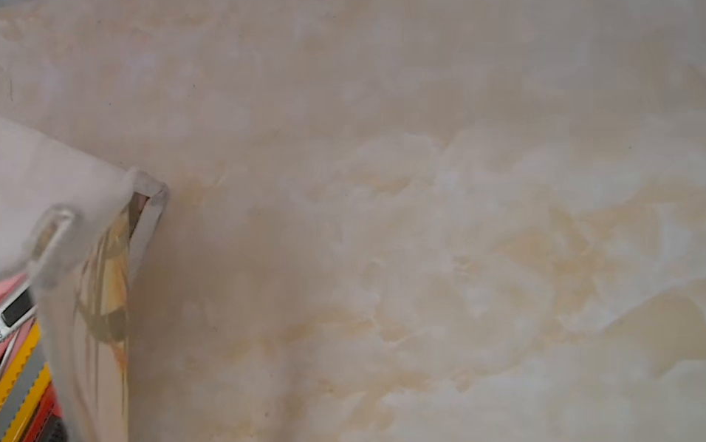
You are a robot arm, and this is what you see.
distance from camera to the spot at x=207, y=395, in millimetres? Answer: 261 millimetres
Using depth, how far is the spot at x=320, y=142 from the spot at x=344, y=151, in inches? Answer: 0.6 inches
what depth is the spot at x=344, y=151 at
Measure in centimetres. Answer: 28.3 centimetres
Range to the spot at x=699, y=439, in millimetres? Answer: 241 millimetres
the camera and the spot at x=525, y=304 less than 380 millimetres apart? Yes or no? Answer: Yes
